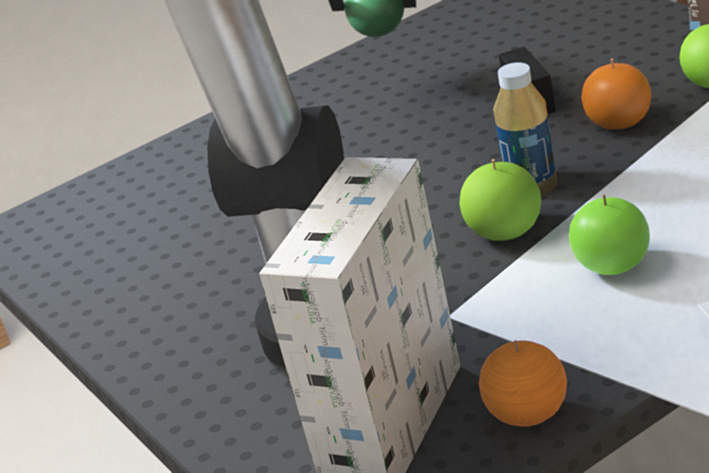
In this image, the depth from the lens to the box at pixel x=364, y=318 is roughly 102 cm.
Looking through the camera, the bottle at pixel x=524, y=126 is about 136 cm away.
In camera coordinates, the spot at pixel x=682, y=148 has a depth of 142 cm.
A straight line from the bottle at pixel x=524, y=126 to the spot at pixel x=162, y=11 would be 250 cm long.
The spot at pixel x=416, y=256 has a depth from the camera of 110 cm.
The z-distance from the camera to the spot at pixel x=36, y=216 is 158 cm.
